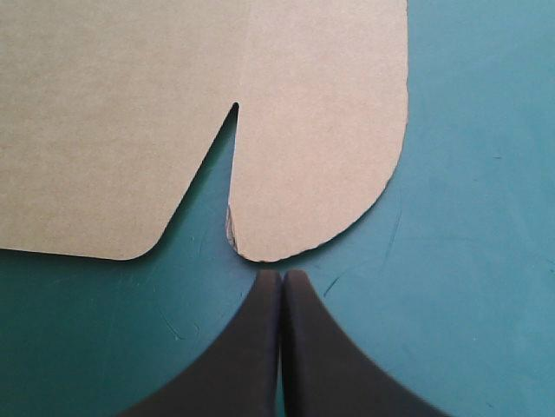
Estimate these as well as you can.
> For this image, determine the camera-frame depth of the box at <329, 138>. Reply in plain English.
From the lens, the box at <329, 138> is about 9.5 inches away.
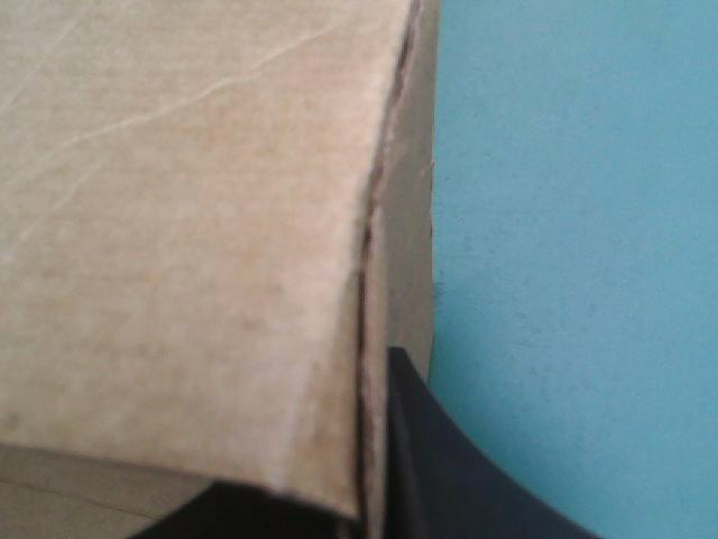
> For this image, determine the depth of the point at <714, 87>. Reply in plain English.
From the lens, the point at <714, 87> is about 10.0 inches away.
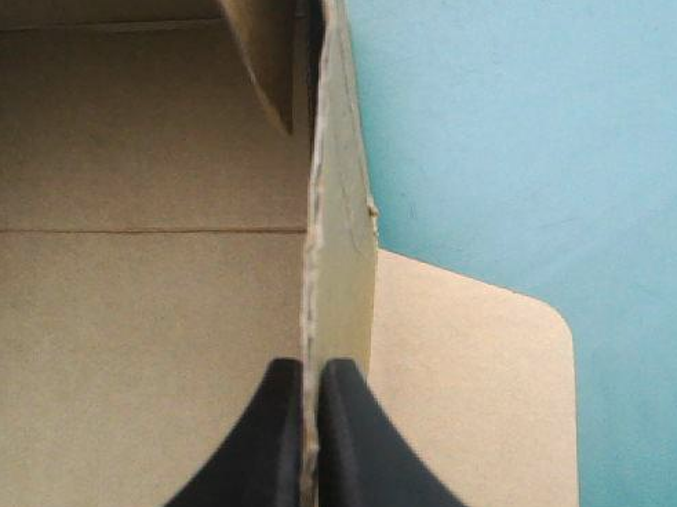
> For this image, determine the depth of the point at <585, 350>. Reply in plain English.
From the lens, the point at <585, 350> is about 11.3 inches away.
